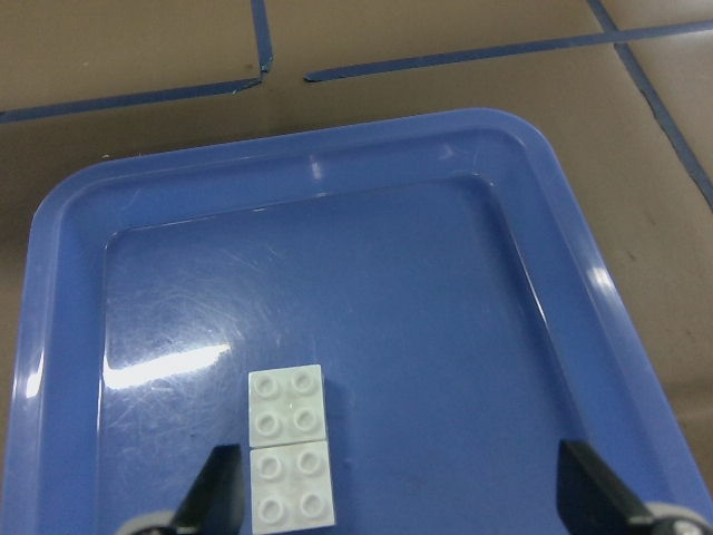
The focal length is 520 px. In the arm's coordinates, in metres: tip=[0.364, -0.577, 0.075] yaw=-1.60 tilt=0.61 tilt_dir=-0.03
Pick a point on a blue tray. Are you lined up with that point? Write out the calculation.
Blue tray: pixel (414, 255)
Spot straight below the gripper: (388, 485)
Gap right in the picture: about 0.018 m
Gap up in the picture: about 0.112 m
Picture right, in the arm's axes = (cos(yaw), sin(yaw)) = (cos(-1.60), sin(-1.60)) = (-0.029, -1.000)
Picture up, in the arm's axes = (-sin(yaw), cos(yaw)) = (1.000, -0.029)
Move = gap right * picture right + gap up * picture up = 0.018 * (-0.029, -1.000) + 0.112 * (1.000, -0.029) = (0.111, -0.021) m
New position = tip + move = (0.364, -0.577) + (0.111, -0.021) = (0.475, -0.598) m
Length of the move = sqrt(0.111^2 + (-0.021)^2) = 0.113 m
Lined up (within 0.02 m)? 0.113 >= 0.02, so no
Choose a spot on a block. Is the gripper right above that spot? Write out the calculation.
Block: pixel (291, 476)
Spot straight below the gripper: (388, 485)
Gap right in the picture: about -0.040 m
Gap up in the picture: about 0.002 m
Picture right, in the arm's axes = (cos(yaw), sin(yaw)) = (cos(-1.60), sin(-1.60)) = (-0.029, -1.000)
Picture up, in the arm's axes = (-sin(yaw), cos(yaw)) = (1.000, -0.029)
Move = gap right * picture right + gap up * picture up = -0.040 * (-0.029, -1.000) + 0.002 * (1.000, -0.029) = (0.003, 0.040) m
New position = tip + move = (0.364, -0.577) + (0.003, 0.040) = (0.367, -0.537) m
Length of the move = sqrt(0.003^2 + 0.040^2) = 0.040 m
Lined up (within 0.02 m)? 0.040 >= 0.02, so no
